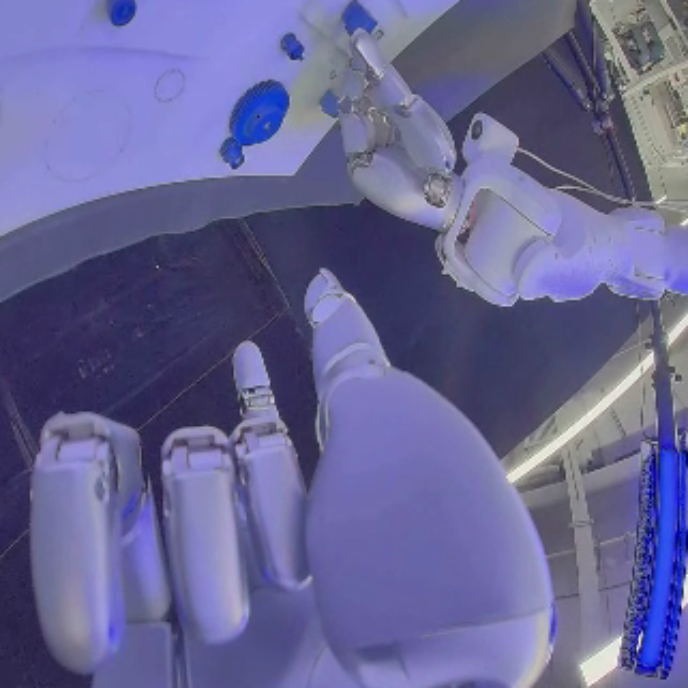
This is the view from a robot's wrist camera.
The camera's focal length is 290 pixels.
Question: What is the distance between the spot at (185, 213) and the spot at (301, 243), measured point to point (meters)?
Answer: Looks like 0.715 meters.

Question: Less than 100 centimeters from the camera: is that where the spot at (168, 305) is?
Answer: Yes.

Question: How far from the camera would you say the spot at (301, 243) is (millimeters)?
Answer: Around 1011 millimeters.

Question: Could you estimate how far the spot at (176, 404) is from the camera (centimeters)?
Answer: 69.5 centimeters, roughly.

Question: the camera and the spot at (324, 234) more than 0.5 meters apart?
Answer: Yes.

